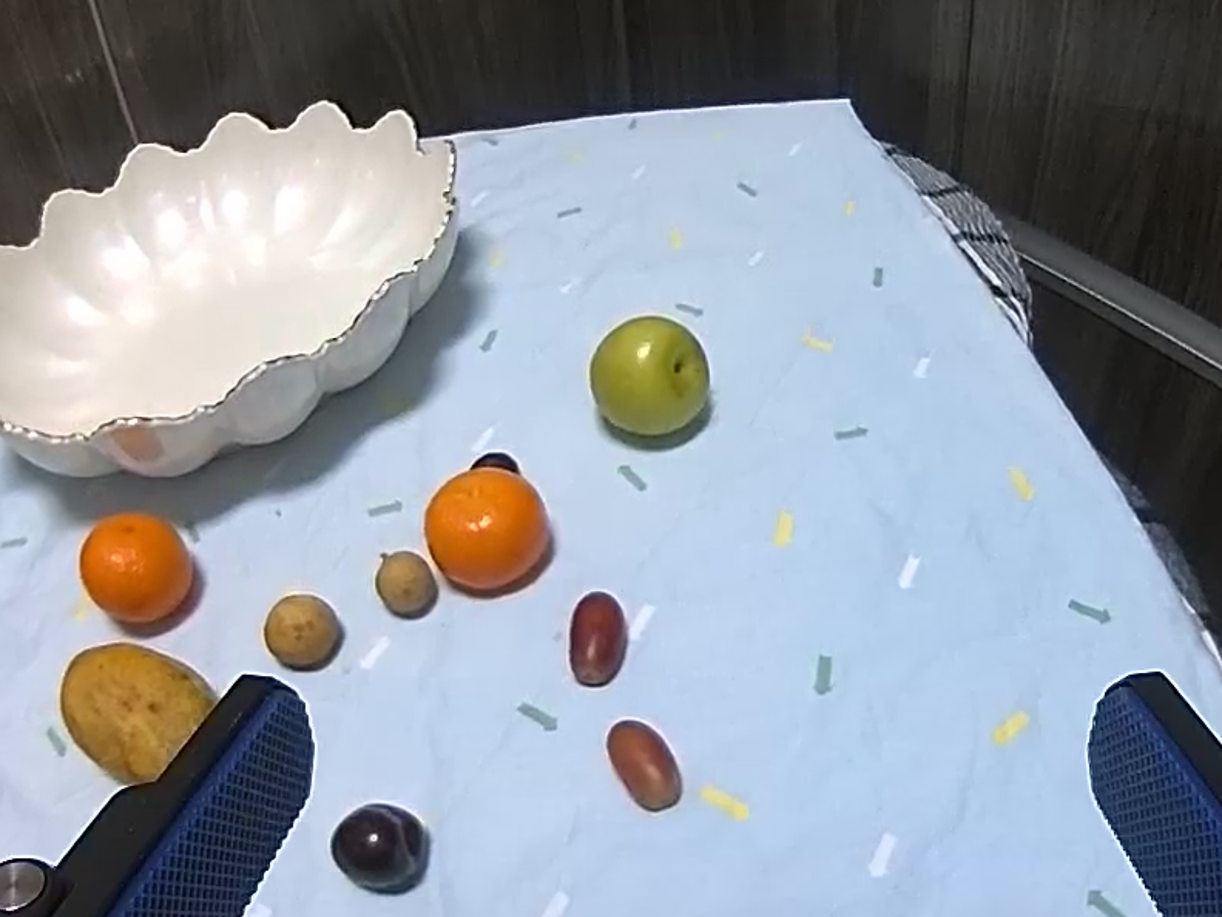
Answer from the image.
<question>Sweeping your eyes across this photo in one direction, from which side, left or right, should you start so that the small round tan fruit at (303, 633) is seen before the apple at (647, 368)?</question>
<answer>left</answer>
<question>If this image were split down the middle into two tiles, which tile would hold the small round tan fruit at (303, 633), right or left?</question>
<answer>left</answer>
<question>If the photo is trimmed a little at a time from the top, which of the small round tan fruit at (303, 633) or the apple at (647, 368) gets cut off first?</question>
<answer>the apple</answer>
